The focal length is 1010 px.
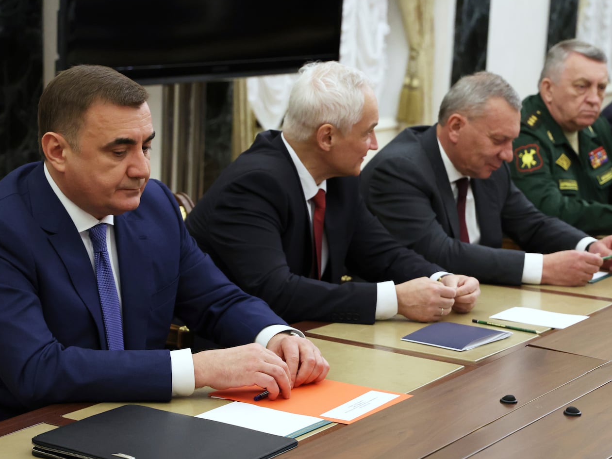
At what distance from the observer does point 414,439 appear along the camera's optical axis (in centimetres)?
183

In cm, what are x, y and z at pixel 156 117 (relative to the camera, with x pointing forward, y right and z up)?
(509, -75, 56)

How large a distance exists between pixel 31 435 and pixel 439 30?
6072mm

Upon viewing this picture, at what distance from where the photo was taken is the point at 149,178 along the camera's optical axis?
7.74 feet

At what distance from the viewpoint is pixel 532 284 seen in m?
3.33

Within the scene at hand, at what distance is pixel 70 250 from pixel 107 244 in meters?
0.13

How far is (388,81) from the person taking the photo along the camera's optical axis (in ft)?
24.1

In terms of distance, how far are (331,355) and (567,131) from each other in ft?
8.49

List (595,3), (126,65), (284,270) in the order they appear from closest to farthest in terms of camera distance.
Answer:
(284,270) < (126,65) < (595,3)

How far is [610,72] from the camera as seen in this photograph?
35.2ft

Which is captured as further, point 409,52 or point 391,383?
point 409,52

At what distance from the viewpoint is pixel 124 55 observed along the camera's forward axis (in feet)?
13.9

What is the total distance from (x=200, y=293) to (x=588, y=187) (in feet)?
8.90

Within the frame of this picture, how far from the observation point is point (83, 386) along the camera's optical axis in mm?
1984

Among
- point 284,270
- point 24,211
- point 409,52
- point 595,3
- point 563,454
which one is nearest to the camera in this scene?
point 563,454

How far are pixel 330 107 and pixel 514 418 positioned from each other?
4.31ft

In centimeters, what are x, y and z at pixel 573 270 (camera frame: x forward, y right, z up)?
(327, 87, -14)

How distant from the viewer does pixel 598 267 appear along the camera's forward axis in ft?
10.7

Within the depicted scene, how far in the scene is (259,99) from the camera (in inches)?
233

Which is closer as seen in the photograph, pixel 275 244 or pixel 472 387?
pixel 472 387

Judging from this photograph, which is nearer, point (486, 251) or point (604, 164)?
point (486, 251)

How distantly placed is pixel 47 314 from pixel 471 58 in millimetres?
5885

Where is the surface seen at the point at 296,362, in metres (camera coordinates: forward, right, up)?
(2.18, -0.02, -0.29)
